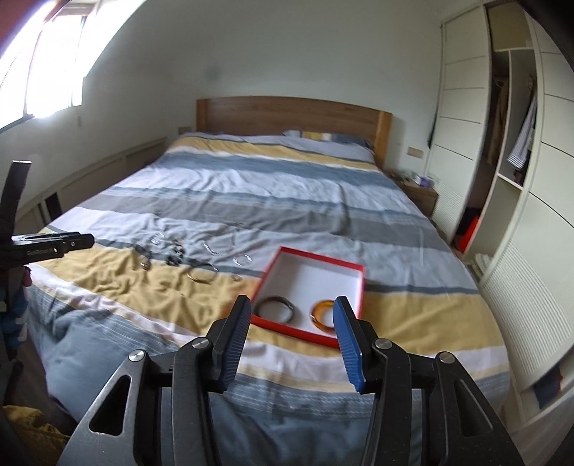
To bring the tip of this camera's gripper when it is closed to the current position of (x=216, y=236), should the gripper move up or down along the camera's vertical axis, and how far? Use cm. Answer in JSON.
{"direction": "up", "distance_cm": 6.0}

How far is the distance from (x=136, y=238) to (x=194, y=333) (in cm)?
39.4

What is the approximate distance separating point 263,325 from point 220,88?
2.208 metres

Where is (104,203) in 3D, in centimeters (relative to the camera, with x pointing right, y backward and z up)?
(-86.3, -73.3, 19.0)

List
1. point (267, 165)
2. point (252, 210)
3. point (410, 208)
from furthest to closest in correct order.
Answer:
point (267, 165), point (410, 208), point (252, 210)

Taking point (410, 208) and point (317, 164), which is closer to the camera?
point (410, 208)

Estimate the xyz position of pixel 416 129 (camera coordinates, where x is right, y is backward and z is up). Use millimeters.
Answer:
(1215, -1698, 1119)

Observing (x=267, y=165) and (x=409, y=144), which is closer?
(x=267, y=165)

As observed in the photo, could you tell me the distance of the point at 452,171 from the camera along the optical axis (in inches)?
54.98

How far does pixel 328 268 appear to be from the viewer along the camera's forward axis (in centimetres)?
52.8

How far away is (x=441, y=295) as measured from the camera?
460 millimetres

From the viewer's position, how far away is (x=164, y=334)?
1.069ft

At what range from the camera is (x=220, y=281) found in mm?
477

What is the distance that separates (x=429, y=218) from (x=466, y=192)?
0.546 m

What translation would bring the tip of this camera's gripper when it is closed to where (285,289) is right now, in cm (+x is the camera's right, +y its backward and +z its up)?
(-1.5, -34.8, -6.2)

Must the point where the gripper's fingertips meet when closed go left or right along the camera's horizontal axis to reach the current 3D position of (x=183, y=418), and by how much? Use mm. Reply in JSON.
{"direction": "left", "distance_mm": 32}

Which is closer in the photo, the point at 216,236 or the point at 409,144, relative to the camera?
the point at 216,236

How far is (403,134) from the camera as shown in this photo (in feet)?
5.749

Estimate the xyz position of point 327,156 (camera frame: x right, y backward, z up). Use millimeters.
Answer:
(263, -1564, 661)

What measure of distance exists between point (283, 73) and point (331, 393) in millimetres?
2217

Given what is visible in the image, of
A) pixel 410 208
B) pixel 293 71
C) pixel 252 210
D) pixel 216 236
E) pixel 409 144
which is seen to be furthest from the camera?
pixel 409 144

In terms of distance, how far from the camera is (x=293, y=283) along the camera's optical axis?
0.494 meters

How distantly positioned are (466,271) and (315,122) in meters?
1.731

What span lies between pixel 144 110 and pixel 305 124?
5.264ft

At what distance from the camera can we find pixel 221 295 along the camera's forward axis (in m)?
0.438

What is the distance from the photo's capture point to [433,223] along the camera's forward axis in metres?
1.691

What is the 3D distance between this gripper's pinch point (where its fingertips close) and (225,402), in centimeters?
24.8
